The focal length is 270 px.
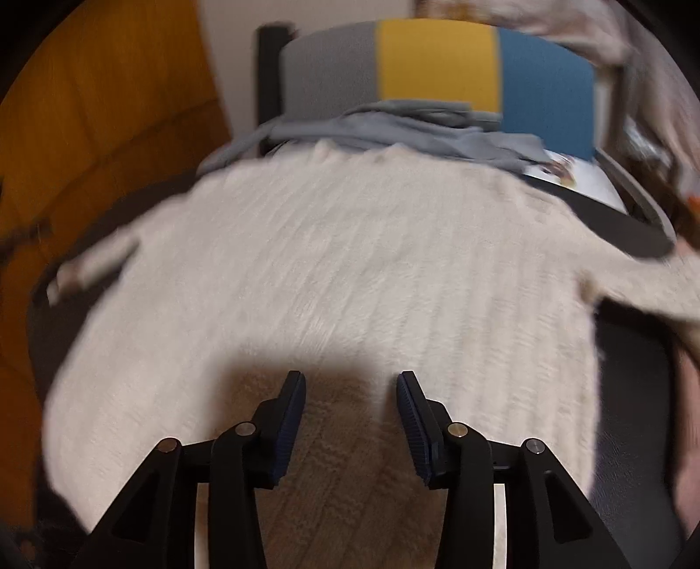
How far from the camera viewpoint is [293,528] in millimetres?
83

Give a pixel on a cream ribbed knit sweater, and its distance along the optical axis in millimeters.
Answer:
[350,272], 171 millimeters

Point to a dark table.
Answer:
(630, 394)

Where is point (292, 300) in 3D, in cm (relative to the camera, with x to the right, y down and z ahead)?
(-3.4, -0.3, 16.1)

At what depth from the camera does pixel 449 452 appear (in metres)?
0.069

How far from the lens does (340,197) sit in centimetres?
23.5

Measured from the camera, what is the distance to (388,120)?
0.608 m

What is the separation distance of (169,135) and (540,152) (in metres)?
1.399

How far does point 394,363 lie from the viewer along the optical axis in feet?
0.428

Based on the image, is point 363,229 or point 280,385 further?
point 363,229

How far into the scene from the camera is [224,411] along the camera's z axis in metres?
0.120

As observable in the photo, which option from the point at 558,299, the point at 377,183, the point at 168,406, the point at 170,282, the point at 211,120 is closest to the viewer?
the point at 168,406

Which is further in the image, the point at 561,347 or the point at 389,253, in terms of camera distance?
the point at 389,253

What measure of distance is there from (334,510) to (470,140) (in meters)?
0.776

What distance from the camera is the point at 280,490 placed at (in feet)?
0.312

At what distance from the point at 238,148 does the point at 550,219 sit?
2.696 feet

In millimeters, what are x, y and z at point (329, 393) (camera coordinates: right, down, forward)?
(-10, 41, 124)

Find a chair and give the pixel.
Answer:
(438, 70)

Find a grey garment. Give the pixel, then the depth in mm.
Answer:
(394, 127), 591 mm

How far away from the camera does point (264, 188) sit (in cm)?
26.9

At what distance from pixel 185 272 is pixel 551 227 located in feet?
1.076
